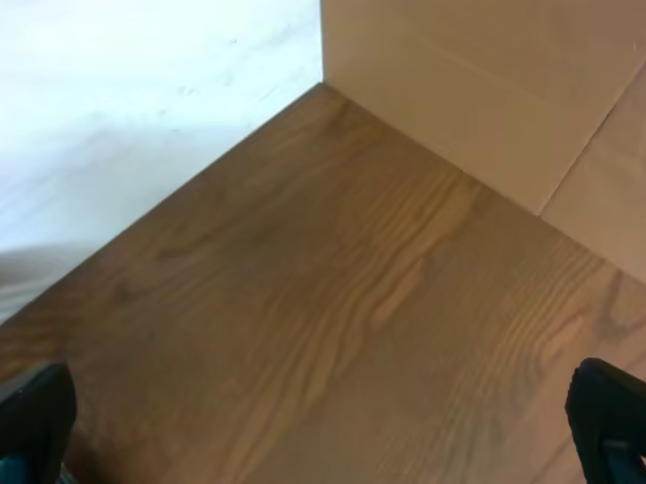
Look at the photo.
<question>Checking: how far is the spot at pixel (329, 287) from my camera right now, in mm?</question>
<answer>561</answer>
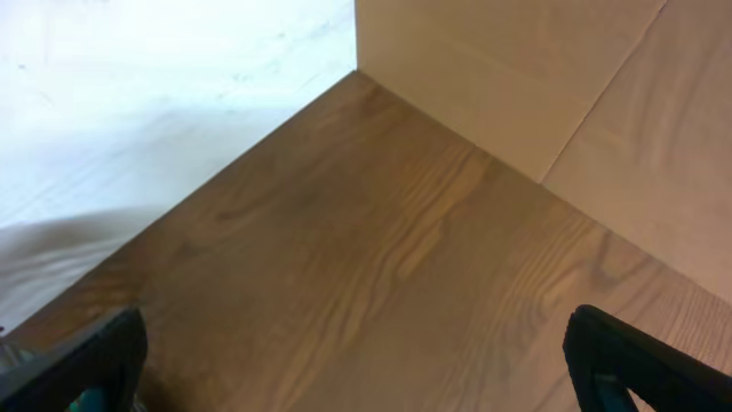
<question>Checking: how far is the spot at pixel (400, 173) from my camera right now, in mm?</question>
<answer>622</answer>
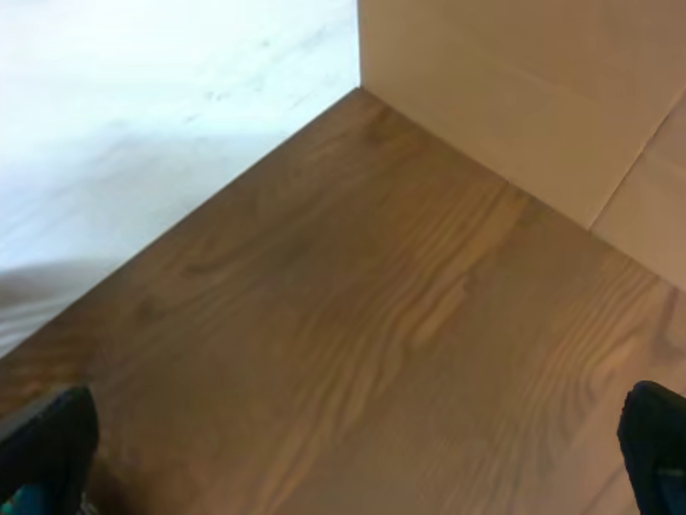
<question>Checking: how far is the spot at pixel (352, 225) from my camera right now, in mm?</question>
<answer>619</answer>
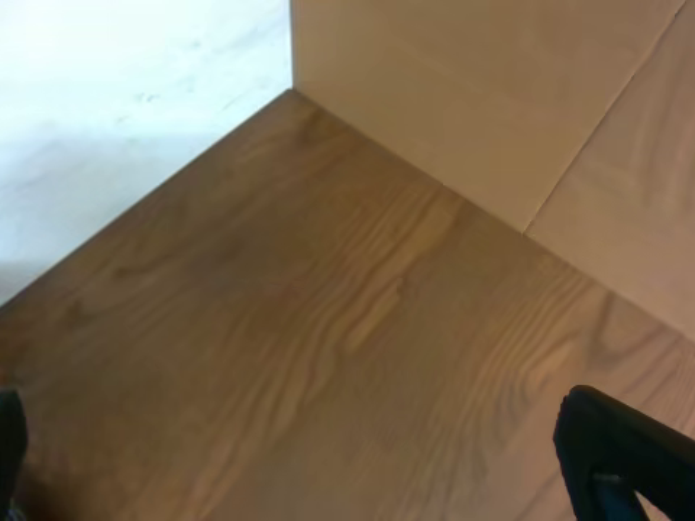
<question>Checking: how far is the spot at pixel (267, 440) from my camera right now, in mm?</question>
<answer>484</answer>
